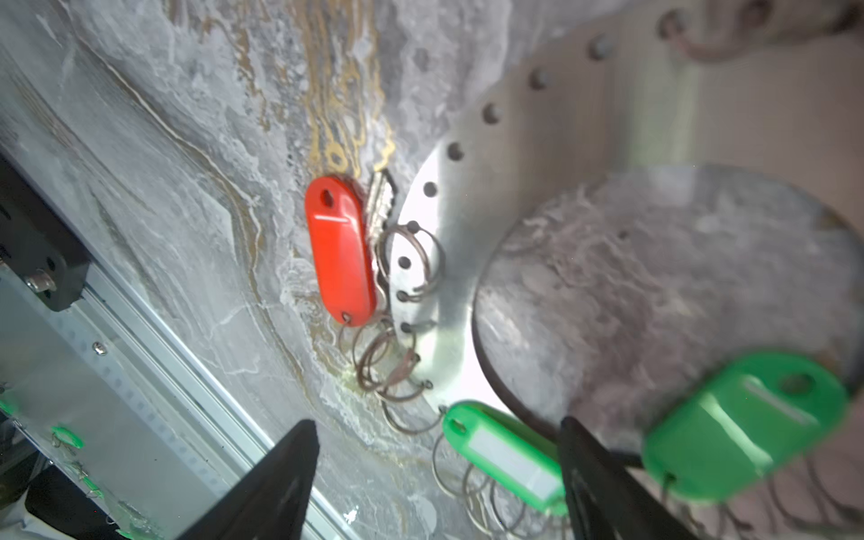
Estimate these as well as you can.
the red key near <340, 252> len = 5.1 cm.
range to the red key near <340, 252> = 10.0 cm.
